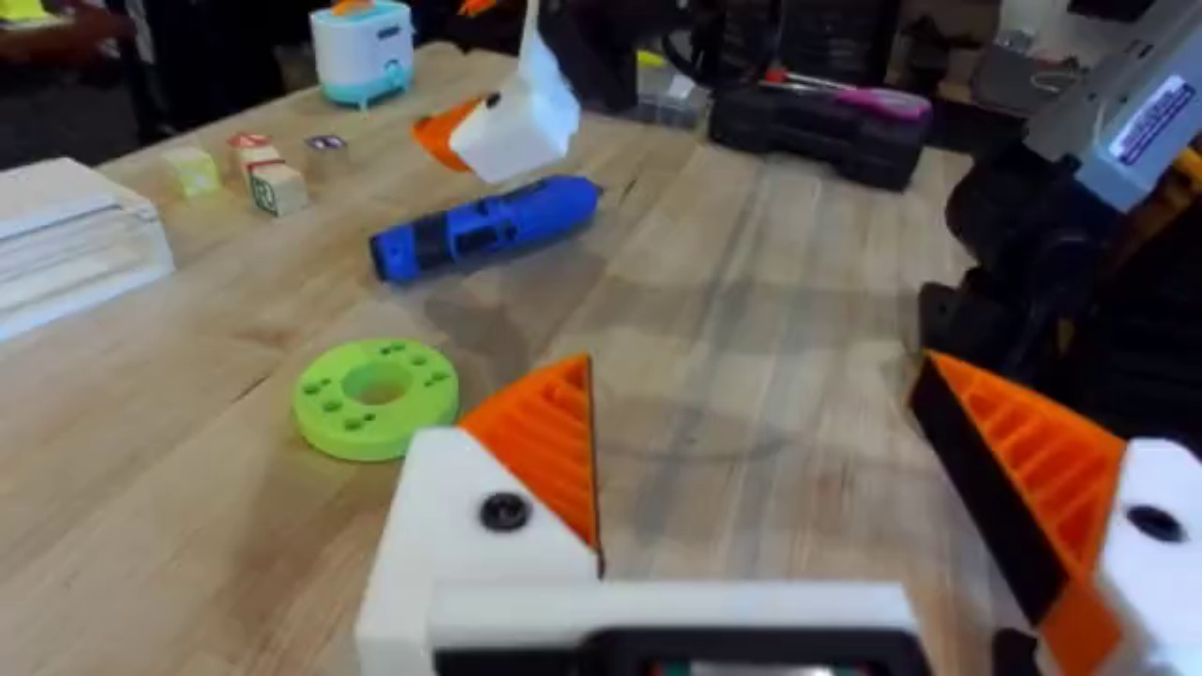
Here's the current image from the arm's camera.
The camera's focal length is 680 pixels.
Judging by the image, how wide do you think the blue screwdriver is?
A. 0.02 m
B. 0.04 m
C. 0.01 m
B. 0.04 m
distance camera the blue screwdriver
A. 0.95 m
B. 0.53 m
C. 1.70 m
D. 0.29 m
B. 0.53 m
